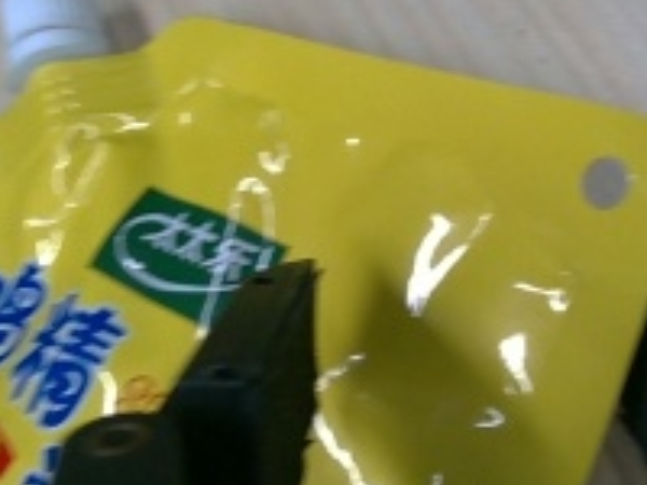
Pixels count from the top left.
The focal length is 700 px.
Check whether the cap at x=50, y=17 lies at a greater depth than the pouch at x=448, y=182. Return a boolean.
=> True
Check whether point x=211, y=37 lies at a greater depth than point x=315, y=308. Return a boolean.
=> True
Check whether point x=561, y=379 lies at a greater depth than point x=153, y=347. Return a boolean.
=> False
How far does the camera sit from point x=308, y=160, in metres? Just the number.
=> 0.127
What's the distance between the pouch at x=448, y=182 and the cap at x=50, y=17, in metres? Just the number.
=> 0.095
